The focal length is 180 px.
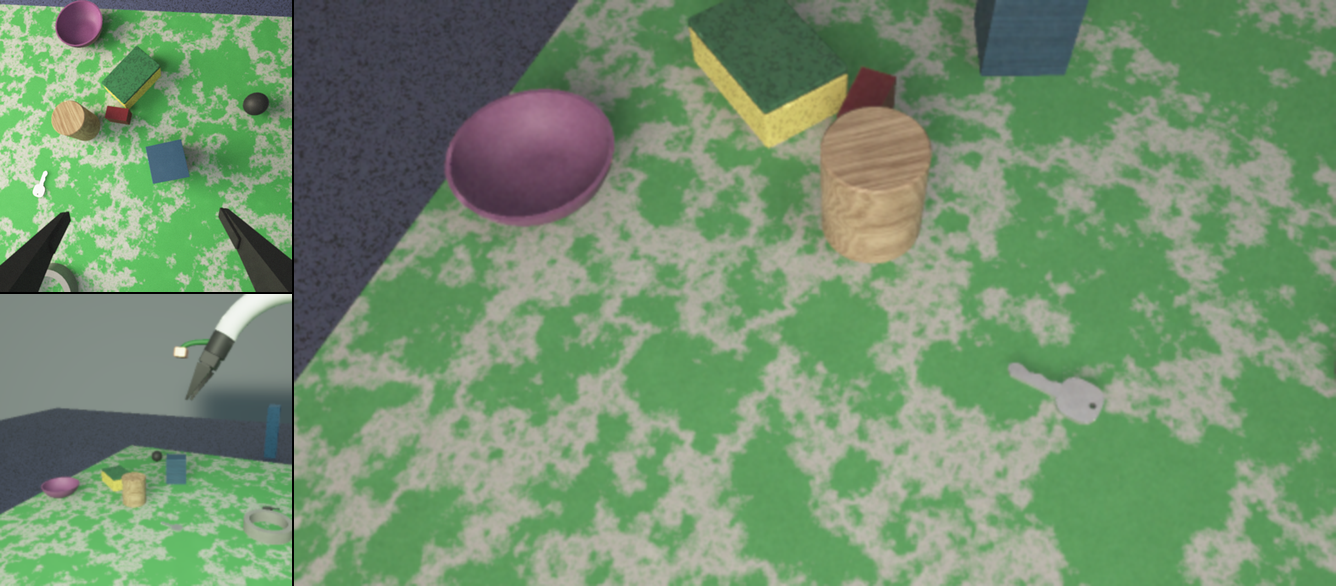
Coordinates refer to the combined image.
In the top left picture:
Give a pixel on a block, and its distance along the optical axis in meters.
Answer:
(166, 161), 0.277 meters

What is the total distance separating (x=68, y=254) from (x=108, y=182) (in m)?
0.156

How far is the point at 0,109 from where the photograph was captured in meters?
0.412

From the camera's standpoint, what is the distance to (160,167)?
0.277m

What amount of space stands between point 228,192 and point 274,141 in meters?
0.124

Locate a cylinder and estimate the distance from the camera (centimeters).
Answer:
(75, 121), 30.9 centimeters

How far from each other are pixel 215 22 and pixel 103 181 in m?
0.388

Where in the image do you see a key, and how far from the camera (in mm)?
(40,186), 375 mm

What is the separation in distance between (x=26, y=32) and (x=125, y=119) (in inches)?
13.00

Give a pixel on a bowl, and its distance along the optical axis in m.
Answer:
[79,24], 0.407 m

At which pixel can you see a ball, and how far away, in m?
[255, 103], 0.307 m

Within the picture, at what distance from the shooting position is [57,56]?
1.344 ft

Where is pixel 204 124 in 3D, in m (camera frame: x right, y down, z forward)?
(0.112, -0.041, 0.351)

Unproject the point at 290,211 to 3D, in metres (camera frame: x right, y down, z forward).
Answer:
(0.248, 0.112, 0.316)

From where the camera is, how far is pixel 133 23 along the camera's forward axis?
395 mm

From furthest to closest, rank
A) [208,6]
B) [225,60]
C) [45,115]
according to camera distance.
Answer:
[208,6] → [45,115] → [225,60]

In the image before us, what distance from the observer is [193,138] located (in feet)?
1.152

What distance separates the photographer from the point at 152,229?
341 mm

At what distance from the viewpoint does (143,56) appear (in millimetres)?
342

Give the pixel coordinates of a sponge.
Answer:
(132, 77)

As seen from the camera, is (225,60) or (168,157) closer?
(168,157)

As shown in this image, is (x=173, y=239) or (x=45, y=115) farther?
(x=45, y=115)

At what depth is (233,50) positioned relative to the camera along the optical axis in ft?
1.183
